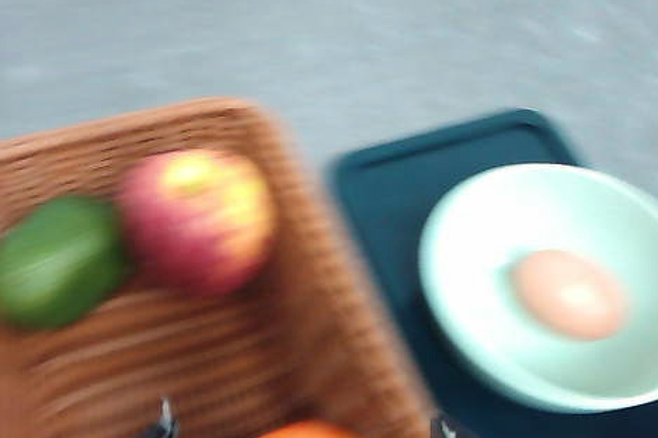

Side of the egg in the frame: right.
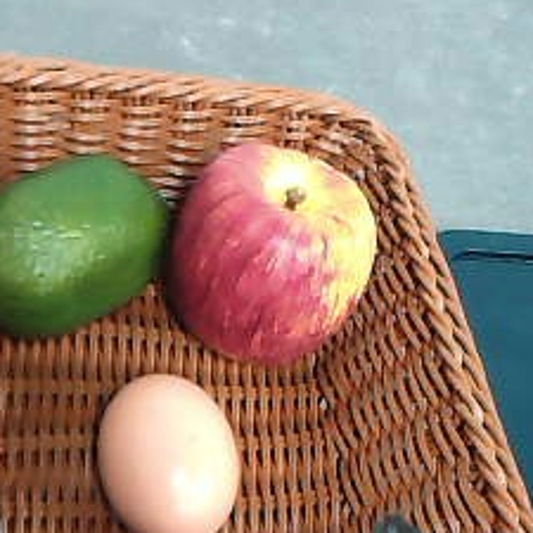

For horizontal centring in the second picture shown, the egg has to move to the right.
